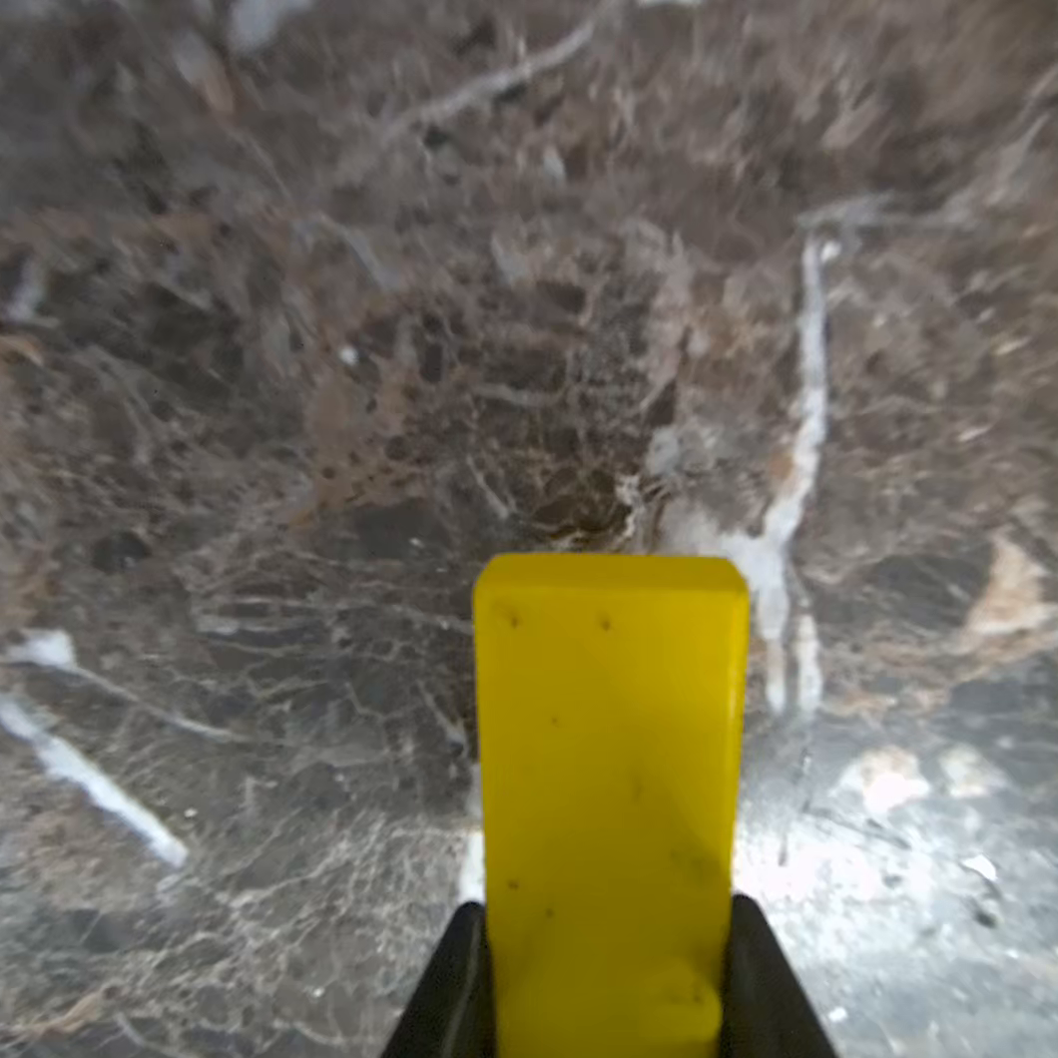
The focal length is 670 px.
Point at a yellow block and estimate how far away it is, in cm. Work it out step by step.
Location: (610, 642)
Opposite edges: (486, 859), (730, 859)
Span in pixels = 730 − 486 = 244 px
Physical span ≈ 2.7 cm
Depth = focal length × physical span / span in pixels = 670 × 2.7 / 244 = 7.4 cm
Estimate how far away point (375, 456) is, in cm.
10.9
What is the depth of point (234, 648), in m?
0.115
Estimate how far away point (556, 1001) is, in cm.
7.6
